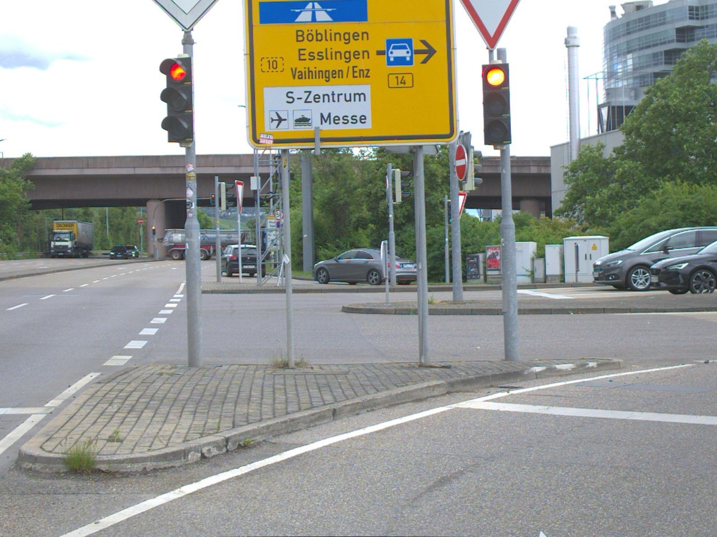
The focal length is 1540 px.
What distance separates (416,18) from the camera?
53.6 ft

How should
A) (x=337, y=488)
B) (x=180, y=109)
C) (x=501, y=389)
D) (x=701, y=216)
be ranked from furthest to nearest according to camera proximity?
(x=701, y=216) → (x=180, y=109) → (x=501, y=389) → (x=337, y=488)

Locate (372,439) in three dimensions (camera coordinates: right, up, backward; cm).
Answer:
(11, -126, -1139)

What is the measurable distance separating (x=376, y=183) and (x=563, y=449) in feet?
182

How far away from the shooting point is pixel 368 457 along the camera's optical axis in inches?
416

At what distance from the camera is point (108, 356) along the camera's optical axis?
64.9 ft

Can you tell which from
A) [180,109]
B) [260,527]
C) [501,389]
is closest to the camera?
[260,527]

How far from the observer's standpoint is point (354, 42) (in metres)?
16.3

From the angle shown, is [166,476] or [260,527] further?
[166,476]

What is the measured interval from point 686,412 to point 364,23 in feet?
18.9

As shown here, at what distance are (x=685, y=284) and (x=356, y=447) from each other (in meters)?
26.0

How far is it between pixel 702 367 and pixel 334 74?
5.48m

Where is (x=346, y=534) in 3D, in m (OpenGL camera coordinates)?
(-0.06, -1.37, -7.98)

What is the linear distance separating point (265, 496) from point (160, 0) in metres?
8.55

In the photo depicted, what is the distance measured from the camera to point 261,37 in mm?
16304

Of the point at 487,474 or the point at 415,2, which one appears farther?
the point at 415,2

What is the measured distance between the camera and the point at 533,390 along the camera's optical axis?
1475 centimetres

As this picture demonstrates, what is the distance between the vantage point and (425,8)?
1634 cm

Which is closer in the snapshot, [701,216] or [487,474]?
[487,474]

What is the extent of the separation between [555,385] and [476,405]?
6.68 feet

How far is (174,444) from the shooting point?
1031cm

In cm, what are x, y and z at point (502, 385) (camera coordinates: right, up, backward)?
(138, -112, -1482)

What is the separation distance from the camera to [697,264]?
35926mm
